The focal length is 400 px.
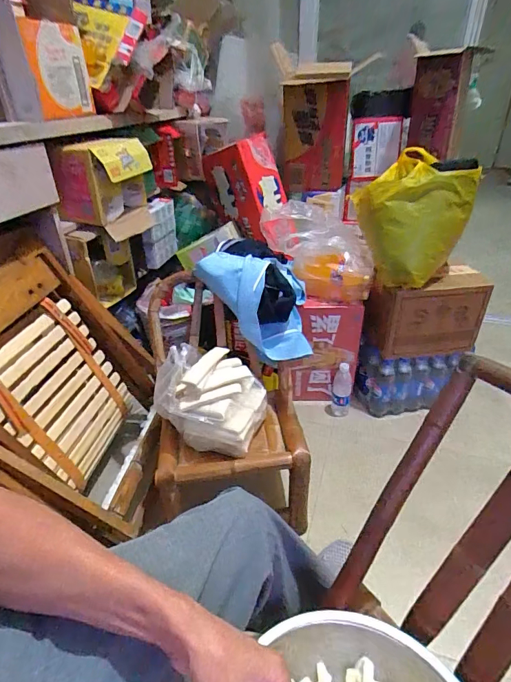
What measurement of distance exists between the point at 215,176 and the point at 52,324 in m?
0.849

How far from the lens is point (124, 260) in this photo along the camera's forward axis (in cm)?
124.4

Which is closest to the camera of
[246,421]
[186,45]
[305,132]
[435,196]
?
[246,421]

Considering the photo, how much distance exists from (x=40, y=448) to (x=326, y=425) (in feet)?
2.830

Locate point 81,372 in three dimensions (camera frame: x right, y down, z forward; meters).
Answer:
(-0.483, 0.087, 1.098)

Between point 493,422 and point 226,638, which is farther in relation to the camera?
point 493,422

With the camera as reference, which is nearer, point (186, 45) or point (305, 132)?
point (186, 45)

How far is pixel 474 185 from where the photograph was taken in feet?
3.427

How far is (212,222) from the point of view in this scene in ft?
5.547

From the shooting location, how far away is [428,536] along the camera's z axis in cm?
107.4

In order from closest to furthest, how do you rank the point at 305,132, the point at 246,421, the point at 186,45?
the point at 246,421
the point at 186,45
the point at 305,132

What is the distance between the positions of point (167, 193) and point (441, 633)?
1.593 metres

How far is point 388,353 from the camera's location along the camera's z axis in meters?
1.299

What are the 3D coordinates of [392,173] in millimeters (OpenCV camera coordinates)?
(385, -468, 1109)

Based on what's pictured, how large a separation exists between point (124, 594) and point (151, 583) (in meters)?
0.025

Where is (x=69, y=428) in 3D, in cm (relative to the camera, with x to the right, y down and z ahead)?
(-51.2, 24.1, 109.1)

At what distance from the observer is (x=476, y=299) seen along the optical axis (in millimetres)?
1179

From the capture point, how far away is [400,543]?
1.103 meters

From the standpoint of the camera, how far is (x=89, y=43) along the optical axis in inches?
43.17

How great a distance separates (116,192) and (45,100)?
10.41 inches

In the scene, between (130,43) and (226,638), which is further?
(130,43)

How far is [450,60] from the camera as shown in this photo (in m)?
1.232

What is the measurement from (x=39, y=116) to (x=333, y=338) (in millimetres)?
1034
